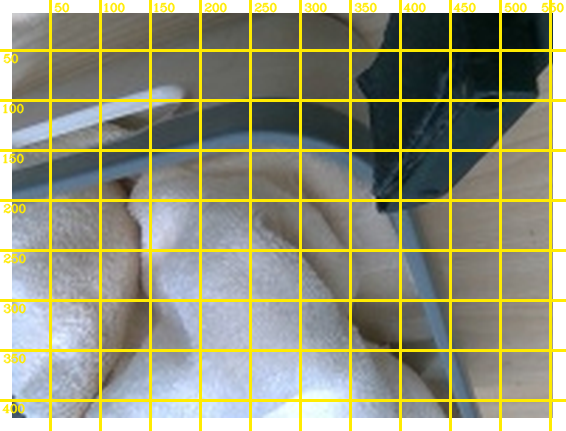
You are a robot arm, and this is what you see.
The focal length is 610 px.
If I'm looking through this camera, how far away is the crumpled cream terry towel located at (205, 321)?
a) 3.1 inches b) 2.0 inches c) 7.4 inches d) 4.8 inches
c)

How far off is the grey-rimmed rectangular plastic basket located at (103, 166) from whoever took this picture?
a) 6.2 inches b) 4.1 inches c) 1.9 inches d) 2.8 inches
a)

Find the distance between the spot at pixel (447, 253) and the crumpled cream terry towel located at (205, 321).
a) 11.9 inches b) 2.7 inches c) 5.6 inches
c)

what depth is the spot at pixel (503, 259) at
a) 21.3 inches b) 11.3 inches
b)

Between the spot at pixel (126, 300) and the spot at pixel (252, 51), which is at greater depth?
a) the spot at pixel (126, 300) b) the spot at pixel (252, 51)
a)

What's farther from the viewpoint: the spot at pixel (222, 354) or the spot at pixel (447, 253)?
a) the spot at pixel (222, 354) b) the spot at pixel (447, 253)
b)

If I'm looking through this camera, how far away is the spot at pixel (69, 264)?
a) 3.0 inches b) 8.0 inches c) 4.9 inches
b)

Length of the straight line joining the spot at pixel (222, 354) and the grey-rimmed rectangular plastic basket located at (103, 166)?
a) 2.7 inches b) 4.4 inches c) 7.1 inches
a)

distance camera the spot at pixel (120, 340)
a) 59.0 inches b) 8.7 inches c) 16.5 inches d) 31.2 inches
b)

